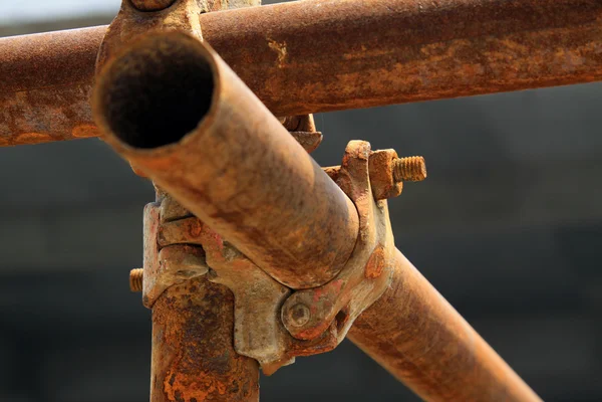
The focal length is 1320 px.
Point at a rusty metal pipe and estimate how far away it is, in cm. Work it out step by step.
Position in the image: (226, 157)
Endpoints: (117, 58), (342, 265)
Size in the image = √((342 - 117)² + (265 - 58)²) = 306 px
Real size ≈ 10.9 cm
Distance from the camera = focal length × real size / size in the image = 1320 × 10.9 / 306 = 47.0 cm
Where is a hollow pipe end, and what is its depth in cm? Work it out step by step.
Position in the image: (156, 91)
Endpoints: (103, 137), (210, 47)
Size in the image = √((210 - 103)² + (137 - 47)²) = 140 px
Real size ≈ 4.9 cm
Distance from the camera = focal length × real size / size in the image = 1320 × 4.9 / 140 = 46.2 cm
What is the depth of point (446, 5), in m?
0.620
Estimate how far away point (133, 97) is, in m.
0.467
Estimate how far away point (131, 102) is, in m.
0.465
